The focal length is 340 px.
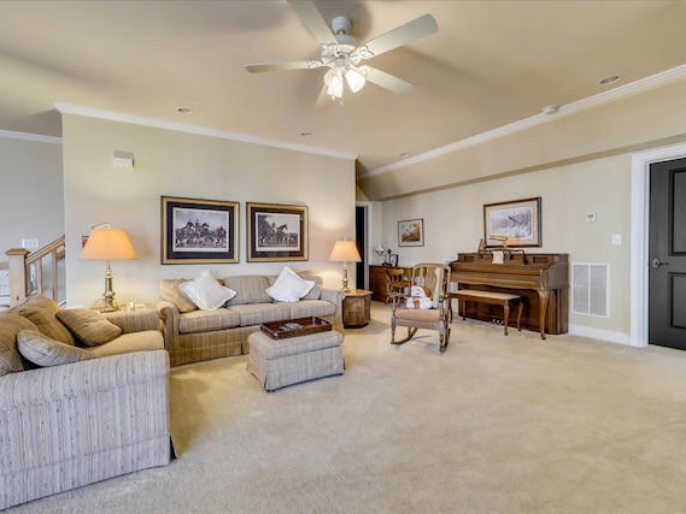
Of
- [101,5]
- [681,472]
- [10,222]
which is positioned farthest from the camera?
[10,222]

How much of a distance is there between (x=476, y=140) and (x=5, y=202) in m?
6.37

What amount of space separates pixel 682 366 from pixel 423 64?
144 inches

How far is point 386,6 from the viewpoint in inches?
85.1

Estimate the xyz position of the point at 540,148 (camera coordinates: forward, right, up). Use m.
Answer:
(4.30, 2.47, 1.36)

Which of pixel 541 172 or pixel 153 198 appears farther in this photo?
pixel 541 172

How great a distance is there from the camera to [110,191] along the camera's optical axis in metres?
3.82

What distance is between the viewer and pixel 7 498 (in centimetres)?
151

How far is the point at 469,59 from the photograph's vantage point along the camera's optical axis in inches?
109

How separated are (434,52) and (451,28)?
0.28 metres

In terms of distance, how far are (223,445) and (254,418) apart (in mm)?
342

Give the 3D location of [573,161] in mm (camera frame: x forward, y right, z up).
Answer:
(4365, 2912, 1206)

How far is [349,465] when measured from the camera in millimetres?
1810

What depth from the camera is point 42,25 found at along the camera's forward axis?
2267 mm

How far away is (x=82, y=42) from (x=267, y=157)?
247 cm

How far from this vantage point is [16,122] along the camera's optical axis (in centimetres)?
396

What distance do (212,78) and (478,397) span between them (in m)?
3.48

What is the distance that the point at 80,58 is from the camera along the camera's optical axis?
266cm

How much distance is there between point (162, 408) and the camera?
1807 millimetres

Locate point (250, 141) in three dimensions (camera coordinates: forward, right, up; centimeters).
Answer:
(461, -127, 158)

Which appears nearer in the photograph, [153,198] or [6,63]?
[6,63]

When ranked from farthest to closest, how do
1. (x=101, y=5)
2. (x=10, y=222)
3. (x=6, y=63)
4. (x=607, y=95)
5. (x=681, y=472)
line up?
(x=10, y=222), (x=607, y=95), (x=6, y=63), (x=101, y=5), (x=681, y=472)
